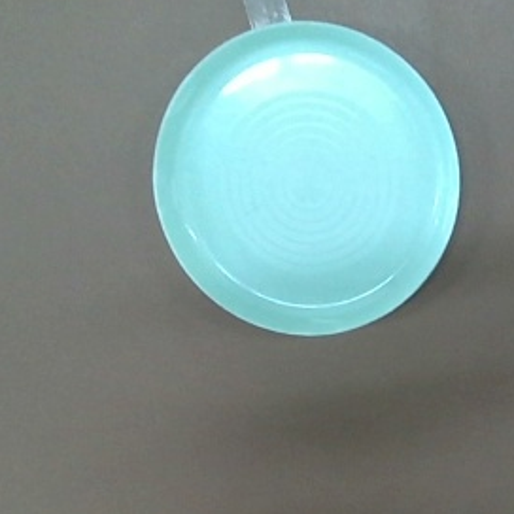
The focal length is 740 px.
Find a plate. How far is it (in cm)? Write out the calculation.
Pixel: (308, 178)
Endpoints: (196, 68), (417, 288)
Apparent size = sqrt((417 - 196)^2 + (288 - 68)^2) = 312 px
Actual size ≈ 18.7 cm
Depth = focal length * actual size / apparent size = 740 * 18.7 / 312 = 44.4 cm
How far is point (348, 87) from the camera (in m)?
0.430
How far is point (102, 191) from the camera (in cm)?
45.8
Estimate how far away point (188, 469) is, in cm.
51.7
